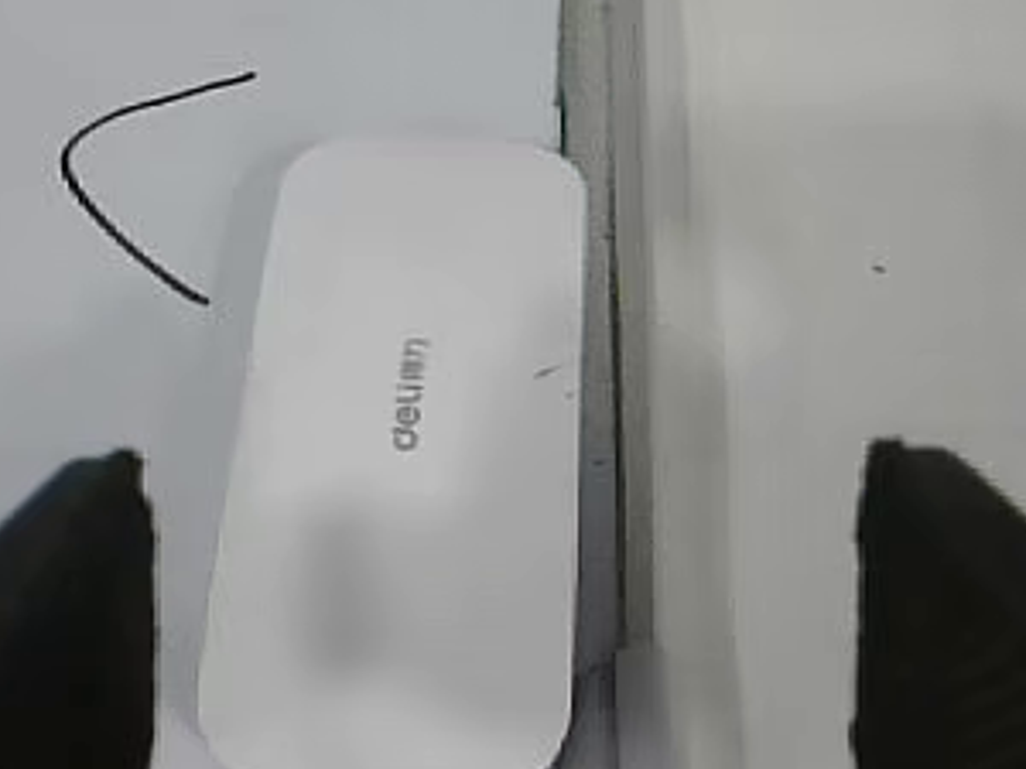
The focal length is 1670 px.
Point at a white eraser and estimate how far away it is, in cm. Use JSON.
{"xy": [408, 469], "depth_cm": 29.4}
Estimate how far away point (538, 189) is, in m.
0.336
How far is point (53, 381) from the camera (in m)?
0.342
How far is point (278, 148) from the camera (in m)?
0.376
